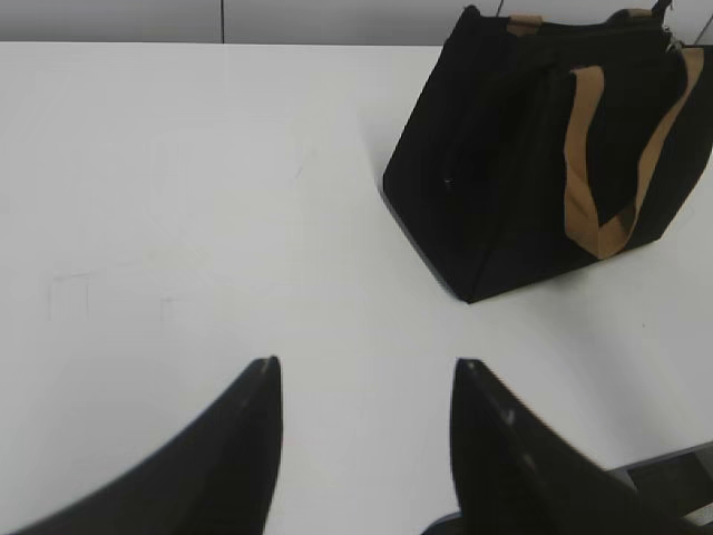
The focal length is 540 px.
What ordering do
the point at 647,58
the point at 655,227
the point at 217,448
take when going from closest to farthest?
the point at 217,448 < the point at 647,58 < the point at 655,227

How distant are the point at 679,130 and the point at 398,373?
10.03 inches

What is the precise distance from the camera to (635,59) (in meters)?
0.320

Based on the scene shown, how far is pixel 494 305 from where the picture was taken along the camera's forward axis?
41.9cm

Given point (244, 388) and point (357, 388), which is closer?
point (244, 388)

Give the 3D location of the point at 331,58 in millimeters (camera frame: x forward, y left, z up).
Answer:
(629, 33, 222)

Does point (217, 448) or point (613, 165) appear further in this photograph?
point (613, 165)

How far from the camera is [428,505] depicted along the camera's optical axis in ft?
1.016

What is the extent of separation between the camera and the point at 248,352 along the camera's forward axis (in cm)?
35.8

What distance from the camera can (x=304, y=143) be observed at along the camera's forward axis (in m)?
0.516

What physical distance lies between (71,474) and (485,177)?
294 millimetres

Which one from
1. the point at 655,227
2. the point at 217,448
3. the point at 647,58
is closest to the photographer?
the point at 217,448

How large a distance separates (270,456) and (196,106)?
1.583 feet

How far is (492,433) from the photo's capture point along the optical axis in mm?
90

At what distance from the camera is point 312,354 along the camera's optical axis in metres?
0.364

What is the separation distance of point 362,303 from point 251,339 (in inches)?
3.34

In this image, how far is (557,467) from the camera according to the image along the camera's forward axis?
0.078 meters

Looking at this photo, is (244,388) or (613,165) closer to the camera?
(244,388)

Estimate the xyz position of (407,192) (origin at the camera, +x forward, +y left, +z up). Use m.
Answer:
(0.439, -0.038, 0.048)

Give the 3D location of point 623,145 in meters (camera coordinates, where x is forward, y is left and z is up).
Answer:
(0.358, -0.171, 0.069)

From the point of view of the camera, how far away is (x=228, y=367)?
35.0cm

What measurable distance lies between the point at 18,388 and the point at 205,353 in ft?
0.343

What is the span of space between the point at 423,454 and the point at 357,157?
0.282 m
